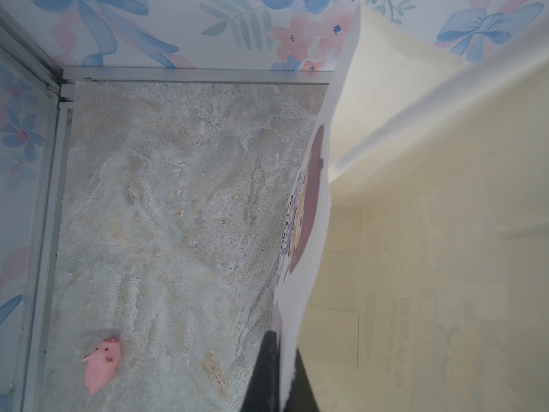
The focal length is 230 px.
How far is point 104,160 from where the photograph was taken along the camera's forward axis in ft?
1.12

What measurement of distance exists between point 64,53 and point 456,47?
0.63 metres

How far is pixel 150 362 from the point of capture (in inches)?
11.47

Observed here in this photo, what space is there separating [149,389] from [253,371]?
30.2 cm

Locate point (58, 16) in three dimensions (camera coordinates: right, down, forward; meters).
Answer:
(-0.278, -0.231, 0.314)

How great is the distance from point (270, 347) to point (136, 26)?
42.2 cm

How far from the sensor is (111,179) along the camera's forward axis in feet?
1.10

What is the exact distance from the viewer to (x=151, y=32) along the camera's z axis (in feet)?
1.12

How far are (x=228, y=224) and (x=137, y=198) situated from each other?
0.429ft

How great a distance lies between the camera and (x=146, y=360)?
292 mm

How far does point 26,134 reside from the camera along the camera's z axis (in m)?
0.36

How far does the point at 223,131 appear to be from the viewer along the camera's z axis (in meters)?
0.36

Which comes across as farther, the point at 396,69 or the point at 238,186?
the point at 238,186

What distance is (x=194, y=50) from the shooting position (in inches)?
14.56

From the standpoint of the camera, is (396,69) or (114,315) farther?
(114,315)

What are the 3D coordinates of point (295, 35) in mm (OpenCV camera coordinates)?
(34, -244, 357)

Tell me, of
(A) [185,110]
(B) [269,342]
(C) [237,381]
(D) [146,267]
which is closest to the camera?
(B) [269,342]

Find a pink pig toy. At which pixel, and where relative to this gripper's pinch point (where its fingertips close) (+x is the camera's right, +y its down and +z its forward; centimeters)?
[102, 363], offset (-19.9, 11.6, 17.3)
